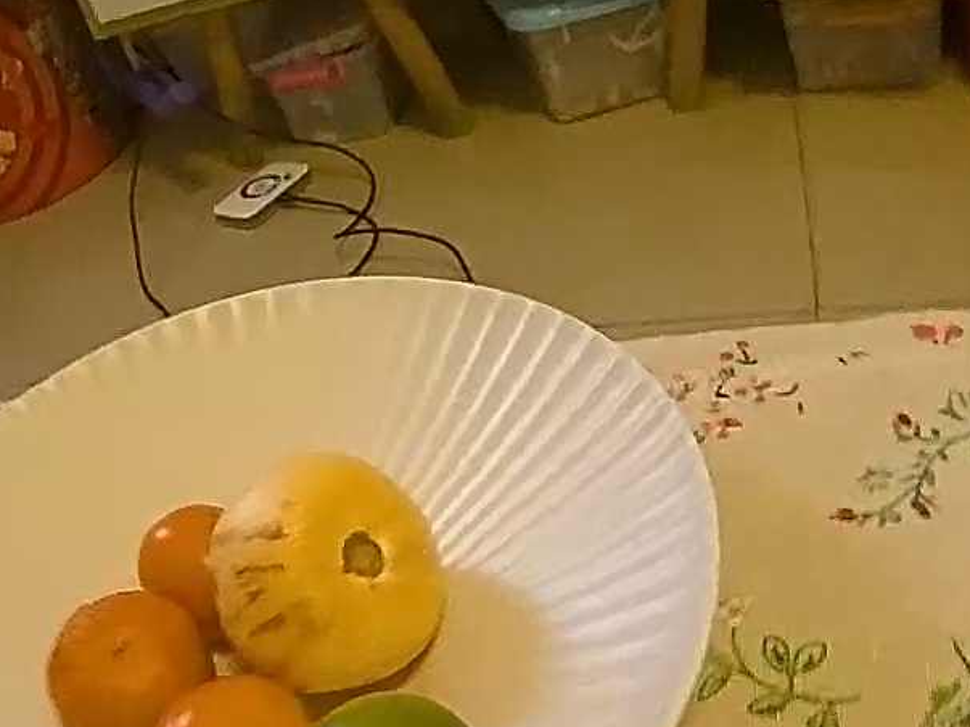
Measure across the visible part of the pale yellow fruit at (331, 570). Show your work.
Physical span ≈ 4.7 cm
Edges: (216, 595), (435, 549)
Apparent span = √((435 − 216)² + (595 − 549)²) = 224 px
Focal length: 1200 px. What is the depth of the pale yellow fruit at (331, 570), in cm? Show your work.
Depth = focal length × physical span ÷ apparent span = 1200 × 4.7 ÷ 224 = 25.2 cm
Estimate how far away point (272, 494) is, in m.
0.249
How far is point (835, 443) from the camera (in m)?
0.279
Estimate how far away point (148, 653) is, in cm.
25.4
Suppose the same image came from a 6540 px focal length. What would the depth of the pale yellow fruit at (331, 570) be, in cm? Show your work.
Depth = focal length × physical span ÷ apparent span = 6540 × 4.7 ÷ 224 = 137.2 cm
